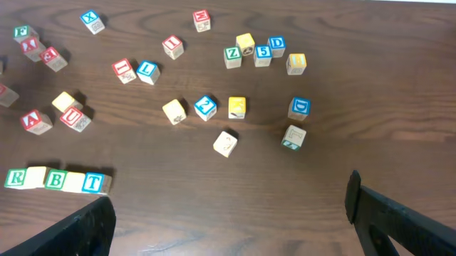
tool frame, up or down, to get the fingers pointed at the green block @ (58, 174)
Down.
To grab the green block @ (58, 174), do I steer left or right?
Left.
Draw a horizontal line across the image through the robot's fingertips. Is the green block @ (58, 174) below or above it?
Above.
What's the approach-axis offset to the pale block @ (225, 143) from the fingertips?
Approximately 27 centimeters.
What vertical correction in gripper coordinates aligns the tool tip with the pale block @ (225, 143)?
12 centimeters down.
